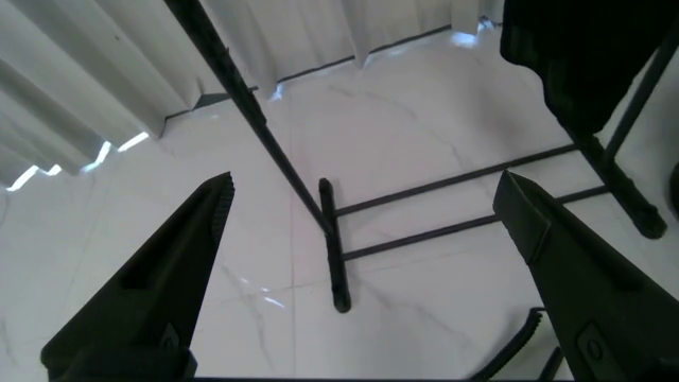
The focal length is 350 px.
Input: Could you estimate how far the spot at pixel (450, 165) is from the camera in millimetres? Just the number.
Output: 995
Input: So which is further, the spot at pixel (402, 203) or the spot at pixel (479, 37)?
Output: spot at pixel (479, 37)
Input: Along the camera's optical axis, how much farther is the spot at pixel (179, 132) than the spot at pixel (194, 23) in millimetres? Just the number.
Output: 959
